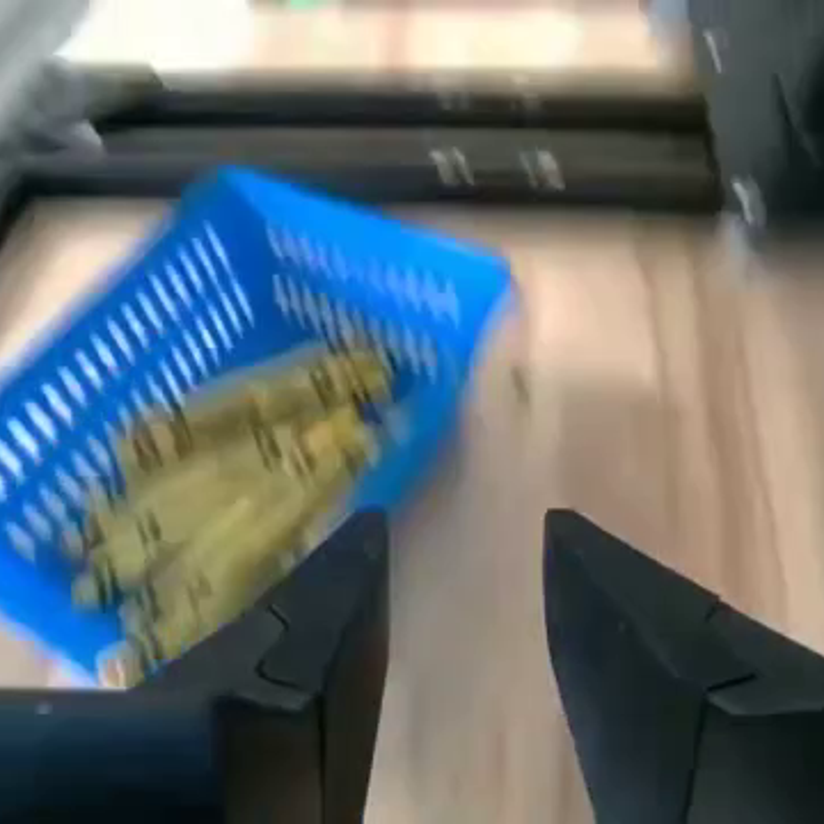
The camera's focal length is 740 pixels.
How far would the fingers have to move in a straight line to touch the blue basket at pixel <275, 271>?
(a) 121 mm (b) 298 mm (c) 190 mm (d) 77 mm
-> (c) 190 mm
